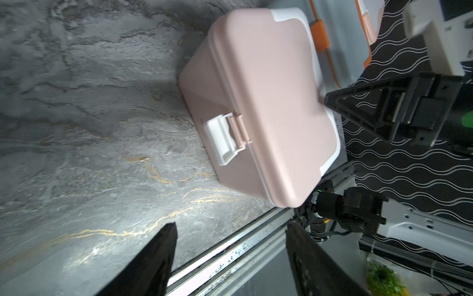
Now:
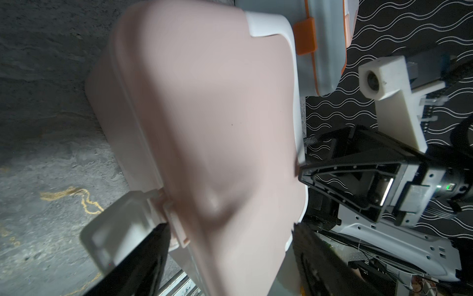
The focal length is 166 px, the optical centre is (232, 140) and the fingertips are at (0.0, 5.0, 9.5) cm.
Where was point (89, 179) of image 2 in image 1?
[151, 152]
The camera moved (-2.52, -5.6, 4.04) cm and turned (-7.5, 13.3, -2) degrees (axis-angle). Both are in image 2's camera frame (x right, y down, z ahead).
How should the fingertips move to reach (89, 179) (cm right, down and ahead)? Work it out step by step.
Match in image 1: (151, 152)
Lens distortion: small
Corrected for the turn = (151, 152) rotated by (7.5, -13.3, 2) degrees = (96, 126)
Parallax in y = 126 - 179 = -53 px
Pixels from centre = 126 - 140 = -14 px
Depth = (focal length * move down - pixels from centre * move ahead) / parallax = (166 * (-5.6) - (-14) * 4.04) / (-53) = (-929.6 - (-56.56)) / (-53) = -873.04 / (-53) = 16.5 cm
Right of the camera ~ -14.3 cm
Down from the camera ~ 3.7 cm
From the fingertips = (right, down, depth) - fingertips = (-14.3, 3.7, 16.5) - (0.0, 5.0, 9.5) = (-14.3, -1.3, 7.0) cm
Between the fingers? no
